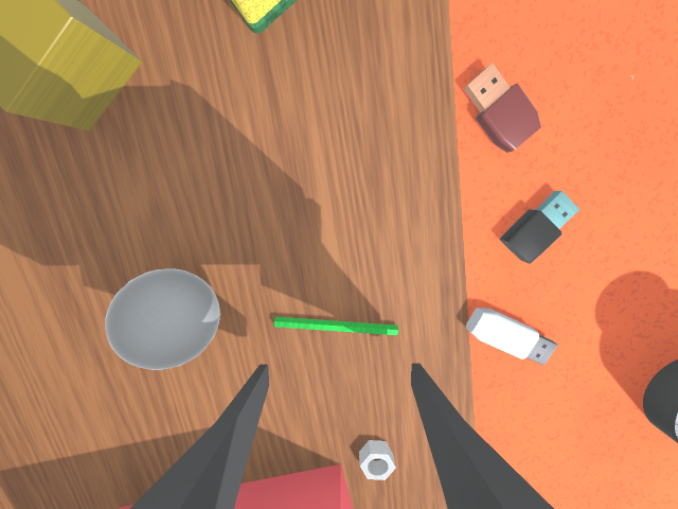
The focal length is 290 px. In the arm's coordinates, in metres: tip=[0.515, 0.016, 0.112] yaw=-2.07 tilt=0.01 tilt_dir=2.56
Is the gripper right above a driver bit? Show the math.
Driver bit: pixel (336, 326)
Spot straight below the gripper: (339, 346)
Error right in the image: about -0.002 m
Error up in the image: about 0.014 m
Image right, in the arm's axes = (cos(yaw), sin(yaw)) = (cos(-2.07), sin(-2.07)) = (-0.479, -0.878)
Image up, in the arm's axes = (-sin(yaw), cos(yaw)) = (0.878, -0.479)
Move = error right * image right + error up * image up = -0.002 * (-0.479, -0.878) + 0.014 * (0.878, -0.479) = (0.013, -0.005) m
Goal = tip + move = (0.515, 0.016) + (0.013, -0.005) = (0.528, 0.011) m
Distance to move = sqrt(0.013^2 + (-0.005)^2) = 0.014 m
Lined up (within 0.02 m)? 0.014 < 0.02, so yes
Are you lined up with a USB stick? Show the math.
USB stick: pixel (510, 335)
Spot straight below the gripper: (339, 346)
Error right in the image: about 0.076 m
Error up in the image: about 0.011 m
Image right, in the arm's axes = (cos(yaw), sin(yaw)) = (cos(-2.07), sin(-2.07)) = (-0.479, -0.878)
Image up, in the arm's axes = (-sin(yaw), cos(yaw)) = (0.878, -0.479)
Move = error right * image right + error up * image up = 0.076 * (-0.479, -0.878) + 0.011 * (0.878, -0.479) = (-0.027, -0.072) m
Goal = tip + move = (0.515, 0.016) + (-0.027, -0.072) = (0.488, -0.056) m
Distance to move = sqrt((-0.027)^2 + (-0.072)^2) = 0.077 m
Lined up (within 0.02 m)? 0.077 >= 0.02, so no
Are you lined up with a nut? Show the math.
Nut: pixel (376, 466)
Spot straight below the gripper: (339, 346)
Error right in the image: about 0.018 m
Error up in the image: about -0.069 m
Image right, in the arm's axes = (cos(yaw), sin(yaw)) = (cos(-2.07), sin(-2.07)) = (-0.479, -0.878)
Image up, in the arm's axes = (-sin(yaw), cos(yaw)) = (0.878, -0.479)
Move = error right * image right + error up * image up = 0.018 * (-0.479, -0.878) + (-0.069) * (0.878, -0.479) = (-0.069, 0.017) m
Goal = tip + move = (0.515, 0.016) + (-0.069, 0.017) = (0.446, 0.033) m
Distance to move = sqrt((-0.069)^2 + 0.017^2) = 0.071 m
Lined up (within 0.02 m)? 0.071 >= 0.02, so no
